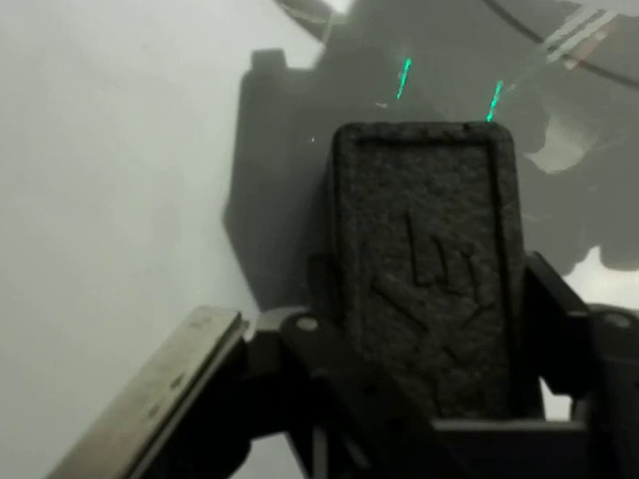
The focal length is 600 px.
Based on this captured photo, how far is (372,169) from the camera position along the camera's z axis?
0.16 m

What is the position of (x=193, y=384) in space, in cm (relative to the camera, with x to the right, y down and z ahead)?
(-2.1, 2.5, 10.2)

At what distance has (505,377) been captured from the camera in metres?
0.14

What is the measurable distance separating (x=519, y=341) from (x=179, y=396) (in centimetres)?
8.4

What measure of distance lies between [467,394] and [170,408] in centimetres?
7.5

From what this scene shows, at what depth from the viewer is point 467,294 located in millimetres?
149

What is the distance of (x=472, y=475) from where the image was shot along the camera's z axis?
0.07 m

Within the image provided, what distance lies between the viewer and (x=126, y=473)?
83 millimetres

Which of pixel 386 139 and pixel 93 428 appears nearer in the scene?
pixel 93 428

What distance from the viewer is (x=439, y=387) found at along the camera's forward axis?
0.466ft

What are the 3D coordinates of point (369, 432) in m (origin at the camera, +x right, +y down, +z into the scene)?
(0.007, 0.027, 0.086)

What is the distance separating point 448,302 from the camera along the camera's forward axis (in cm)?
14.8

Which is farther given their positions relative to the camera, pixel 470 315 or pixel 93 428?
pixel 470 315

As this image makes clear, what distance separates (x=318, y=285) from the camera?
0.14m

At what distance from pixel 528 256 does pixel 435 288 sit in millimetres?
29

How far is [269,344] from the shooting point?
124mm

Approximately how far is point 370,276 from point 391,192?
2.3 cm

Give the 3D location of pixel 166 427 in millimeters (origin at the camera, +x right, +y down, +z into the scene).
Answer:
(-23, 29, 92)

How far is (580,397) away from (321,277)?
0.202 feet

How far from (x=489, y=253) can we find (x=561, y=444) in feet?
0.22
